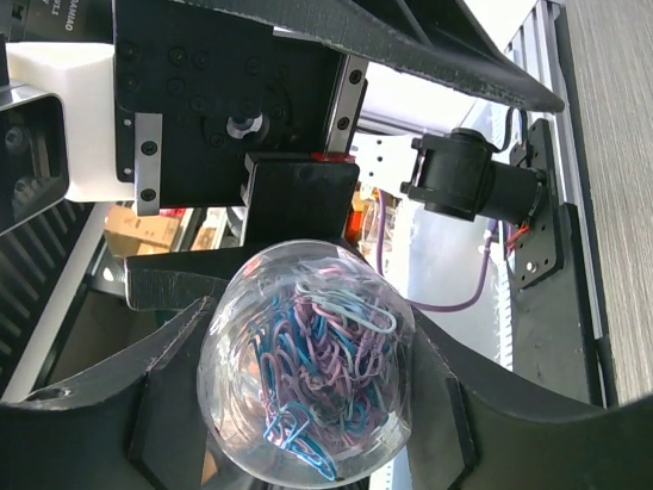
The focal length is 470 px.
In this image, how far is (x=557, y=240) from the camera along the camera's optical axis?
0.457 meters

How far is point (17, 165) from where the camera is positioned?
151 millimetres

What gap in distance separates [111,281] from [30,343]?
66.8cm

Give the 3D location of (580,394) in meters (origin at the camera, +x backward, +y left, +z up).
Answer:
(-0.034, -0.019, -0.011)

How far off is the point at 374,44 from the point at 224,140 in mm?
84

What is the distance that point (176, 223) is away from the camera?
3036mm

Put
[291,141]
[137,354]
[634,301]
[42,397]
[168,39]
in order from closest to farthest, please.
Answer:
[42,397] < [137,354] < [168,39] < [291,141] < [634,301]

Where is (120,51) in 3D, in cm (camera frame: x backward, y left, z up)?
(-14.5, 6.5, 6.1)

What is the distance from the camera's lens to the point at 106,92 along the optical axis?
165mm

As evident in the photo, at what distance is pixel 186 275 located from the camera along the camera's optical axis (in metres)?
0.186

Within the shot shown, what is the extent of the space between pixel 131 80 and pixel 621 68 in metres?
0.461

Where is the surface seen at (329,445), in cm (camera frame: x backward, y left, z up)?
(-10.7, -0.1, -4.6)

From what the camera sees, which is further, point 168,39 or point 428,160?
point 428,160

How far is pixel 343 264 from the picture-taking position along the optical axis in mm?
122

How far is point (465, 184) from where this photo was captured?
1.556 ft

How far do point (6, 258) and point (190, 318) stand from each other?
3400 millimetres

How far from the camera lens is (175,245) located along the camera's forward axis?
118.37 inches

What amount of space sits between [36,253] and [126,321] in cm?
78.3

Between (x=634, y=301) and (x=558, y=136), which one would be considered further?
(x=558, y=136)

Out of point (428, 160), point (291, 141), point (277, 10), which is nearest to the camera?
point (277, 10)

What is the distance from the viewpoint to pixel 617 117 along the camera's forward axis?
0.429m

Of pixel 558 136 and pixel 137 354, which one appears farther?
pixel 558 136

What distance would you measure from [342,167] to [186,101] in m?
0.072
